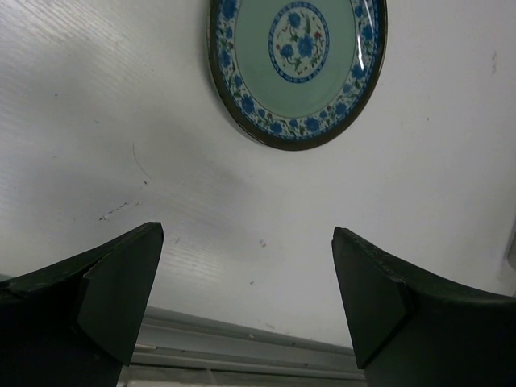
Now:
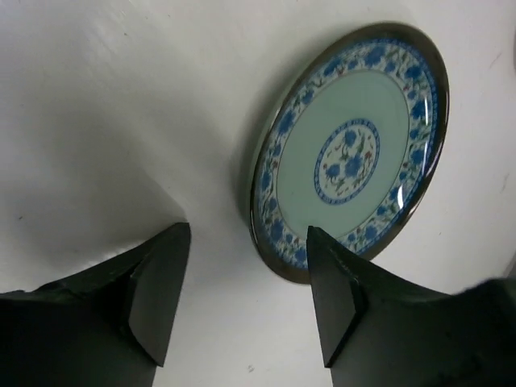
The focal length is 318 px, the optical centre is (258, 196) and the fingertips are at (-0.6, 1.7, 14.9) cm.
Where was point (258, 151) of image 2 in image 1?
[208, 29]
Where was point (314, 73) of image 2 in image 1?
out of view
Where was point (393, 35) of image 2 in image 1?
out of view
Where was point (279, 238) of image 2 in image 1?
[251, 111]
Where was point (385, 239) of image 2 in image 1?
[355, 112]
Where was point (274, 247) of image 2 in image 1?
[247, 117]
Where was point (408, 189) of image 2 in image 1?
[367, 65]
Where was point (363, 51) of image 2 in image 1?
out of view
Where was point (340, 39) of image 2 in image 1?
out of view
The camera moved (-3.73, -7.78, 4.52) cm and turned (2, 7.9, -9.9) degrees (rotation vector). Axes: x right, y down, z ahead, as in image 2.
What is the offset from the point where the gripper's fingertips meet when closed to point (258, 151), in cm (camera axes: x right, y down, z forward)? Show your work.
Same point in image 1: (208, 29)
Lens distortion: small
Without the rotation = (208, 29) rotated by (-2, -7.9, 9.9) degrees = (193, 29)
Parallax in y = 29 - 151 = -122 px
Pixels from centre = 29 - 196 = -167 px
Depth = (focal length * move down - pixels from centre * move ahead) / parallax = (318 * (-7.78) - (-167) * 4.52) / (-122) = (-2474.04 - (-754.84)) / (-122) = -1719.2 / (-122) = 14.1 cm
Right of the camera = (x - centre x) * depth / focal length = (258 - 258) * 14.1 / 318 = 0.0 cm
Down from the camera = (y - centre y) * depth / focal length = (151 - 196) * 14.1 / 318 = -2.0 cm
From the fingertips = (right, down, depth) - fingertips = (0.0, -2.0, 14.1) - (-0.6, 1.7, 14.9) = (0.6, -3.7, -0.8) cm
If I closed now, would that point be between the fingertips? no
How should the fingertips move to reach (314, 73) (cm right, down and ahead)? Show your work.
Same point in image 1: out of view, so can't triangulate
Depth: about 14.0 cm
Right of the camera = (x - centre x) * depth / focal length = (314 - 258) * 14.0 / 318 = 2.5 cm
Down from the camera = (y - centre y) * depth / focal length = (73 - 196) * 14.0 / 318 = -5.4 cm
From the fingertips = (right, down, depth) - fingertips = (2.5, -5.4, 14.0) - (-0.6, 1.7, 14.9) = (3.1, -7.1, -0.9) cm
If I closed now, would that point be between the fingertips? no
